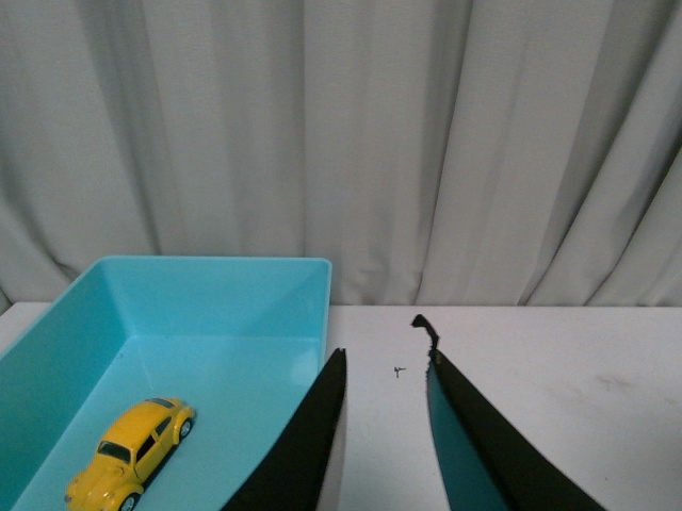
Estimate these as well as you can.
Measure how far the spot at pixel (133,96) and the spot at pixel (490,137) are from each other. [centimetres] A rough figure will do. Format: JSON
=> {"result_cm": 33}
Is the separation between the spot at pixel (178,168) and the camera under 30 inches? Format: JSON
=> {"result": true}
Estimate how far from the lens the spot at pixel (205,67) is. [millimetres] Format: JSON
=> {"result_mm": 360}
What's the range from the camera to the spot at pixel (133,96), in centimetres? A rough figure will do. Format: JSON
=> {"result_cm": 39}
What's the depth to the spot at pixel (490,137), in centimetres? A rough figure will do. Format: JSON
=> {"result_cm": 39}
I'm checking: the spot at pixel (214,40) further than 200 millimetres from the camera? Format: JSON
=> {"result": true}
